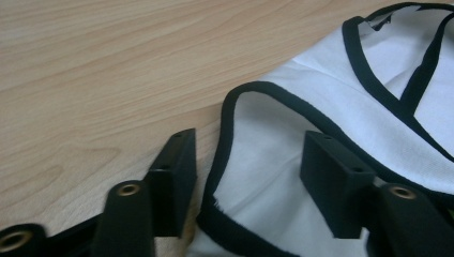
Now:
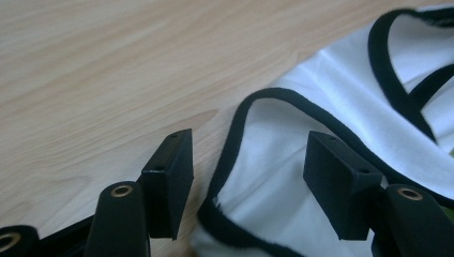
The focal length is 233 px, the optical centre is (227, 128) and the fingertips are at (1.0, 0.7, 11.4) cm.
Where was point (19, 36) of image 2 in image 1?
[66, 22]
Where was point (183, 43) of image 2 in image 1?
[215, 38]
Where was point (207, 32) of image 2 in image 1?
[238, 30]
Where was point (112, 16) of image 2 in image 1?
[151, 11]
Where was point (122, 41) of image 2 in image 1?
[159, 32]
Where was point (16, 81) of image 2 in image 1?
[59, 59]
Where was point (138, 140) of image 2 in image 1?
[168, 120]
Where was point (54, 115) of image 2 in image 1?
[91, 90]
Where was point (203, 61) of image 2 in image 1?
[234, 55]
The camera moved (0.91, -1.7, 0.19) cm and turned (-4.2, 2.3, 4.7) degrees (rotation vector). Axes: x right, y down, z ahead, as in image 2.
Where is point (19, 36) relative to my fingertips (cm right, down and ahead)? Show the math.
Same point in image 1: (66, 22)
Lens distortion: small
With the camera's turn undone = (66, 22) rotated by (4.2, -2.3, -4.7) degrees = (36, 12)
Disparity in y = 12 - 36 = -24 px
Pixels from centre = 12 - 128 = -116 px
Depth = (focal length * move down - pixels from centre * move ahead) / disparity = (233 * (-1.7) - (-116) * 0.19) / (-24) = (-396.1 - (-22.04)) / (-24) = -374.06 / (-24) = 15.6 cm
Right of the camera = (x - centre x) * depth / focal length = (19 - 227) * 15.6 / 233 = -13.9 cm
Down from the camera = (y - centre y) * depth / focal length = (36 - 128) * 15.6 / 233 = -6.2 cm
Offset = (right, down, depth) - fingertips = (-13.9, -6.2, 15.6) - (1.0, 0.7, 11.4) = (-14.9, -6.9, 4.2) cm
Would closing now pinch that exact spot? no
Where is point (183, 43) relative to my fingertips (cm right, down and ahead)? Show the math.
Same point in image 1: (215, 38)
Lens distortion: small
With the camera's turn undone = (215, 38) rotated by (4.2, -2.3, -4.7) degrees = (197, 19)
Disparity in y = 19 - 43 = -24 px
Pixels from centre = 19 - 128 = -109 px
Depth = (focal length * move down - pixels from centre * move ahead) / disparity = (233 * (-1.7) - (-109) * 0.19) / (-24) = (-396.1 - (-20.71)) / (-24) = -375.39 / (-24) = 15.6 cm
Right of the camera = (x - centre x) * depth / focal length = (183 - 227) * 15.6 / 233 = -2.9 cm
Down from the camera = (y - centre y) * depth / focal length = (43 - 128) * 15.6 / 233 = -5.7 cm
Offset = (right, down, depth) - fingertips = (-2.9, -5.7, 15.6) - (1.0, 0.7, 11.4) = (-3.9, -6.4, 4.2) cm
Would closing now pinch that exact spot? no
